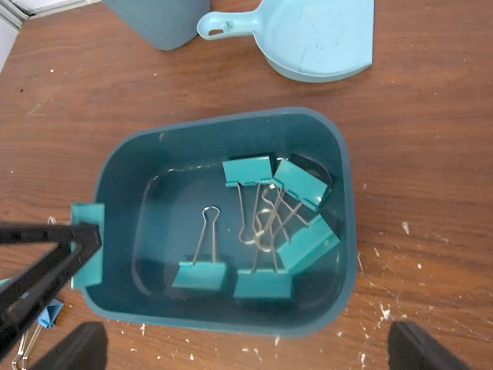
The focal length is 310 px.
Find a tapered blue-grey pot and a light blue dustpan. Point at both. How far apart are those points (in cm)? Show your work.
Tapered blue-grey pot: pixel (161, 0), depth ≈ 36.4 cm
Light blue dustpan: pixel (309, 24), depth ≈ 36.4 cm
Difference in the image plane ≈ 17.8 cm
Depth difference = 36.4 - 36.4 = 0.0 cm
Distance = √(difference in the image plane² + depth difference²) = √(17.8² + 0.0²) = 17.8 cm
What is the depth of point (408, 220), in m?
0.26
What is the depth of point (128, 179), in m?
0.34
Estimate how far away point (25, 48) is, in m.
0.64
